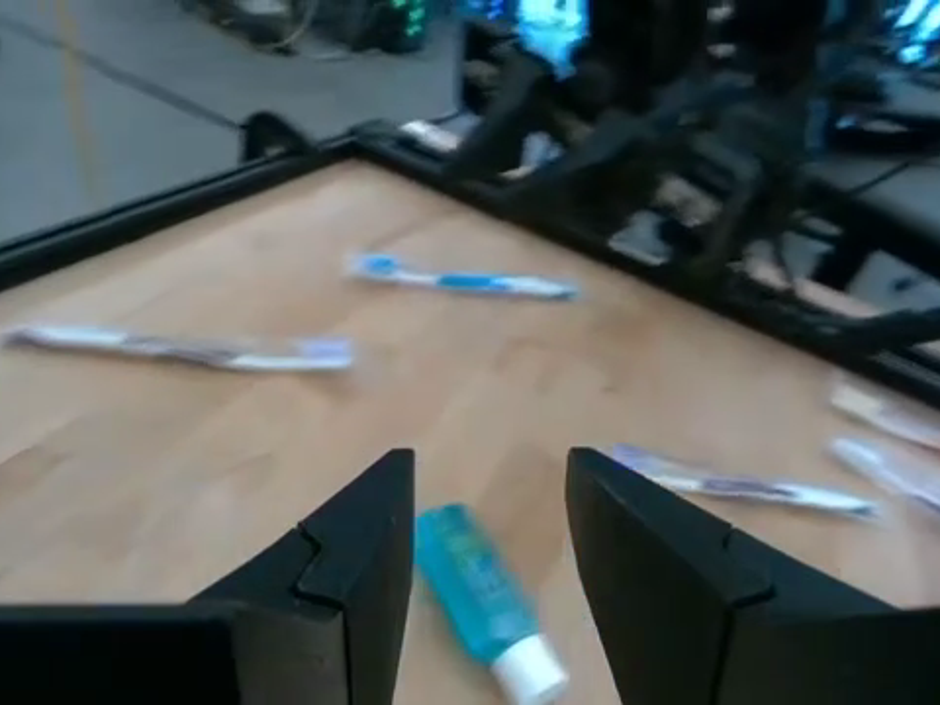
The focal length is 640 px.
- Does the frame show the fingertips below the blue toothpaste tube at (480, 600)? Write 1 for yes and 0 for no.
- 0
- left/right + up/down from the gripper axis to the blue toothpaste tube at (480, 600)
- right by 1.0 centimetres; down by 12.5 centimetres
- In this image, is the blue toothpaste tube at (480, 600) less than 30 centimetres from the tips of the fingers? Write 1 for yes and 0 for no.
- 1
